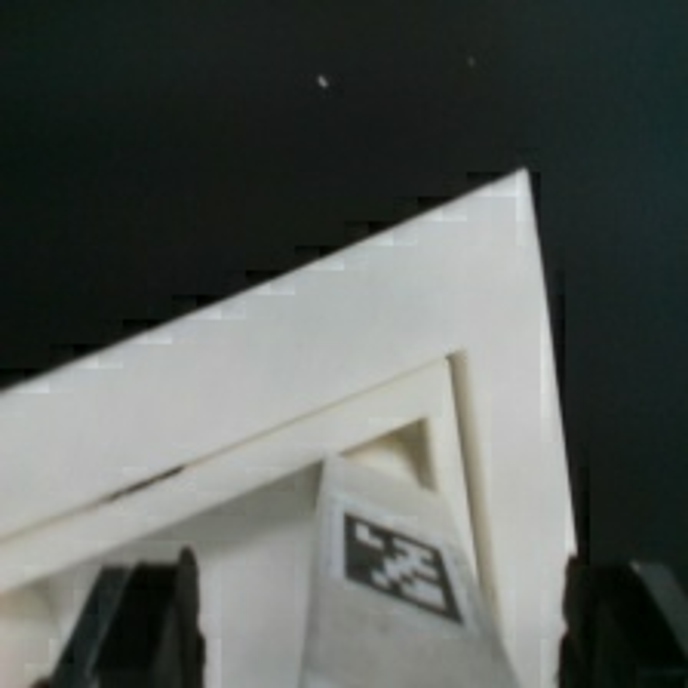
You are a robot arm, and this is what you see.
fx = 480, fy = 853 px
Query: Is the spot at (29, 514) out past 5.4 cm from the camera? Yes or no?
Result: Yes.
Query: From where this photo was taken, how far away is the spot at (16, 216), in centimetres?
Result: 14.3 cm.
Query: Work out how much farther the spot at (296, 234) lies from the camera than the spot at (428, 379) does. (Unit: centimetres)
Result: 2.7 cm.
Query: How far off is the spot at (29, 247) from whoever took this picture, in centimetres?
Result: 14.3 cm.
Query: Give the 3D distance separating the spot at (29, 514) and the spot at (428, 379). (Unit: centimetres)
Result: 9.8 cm.
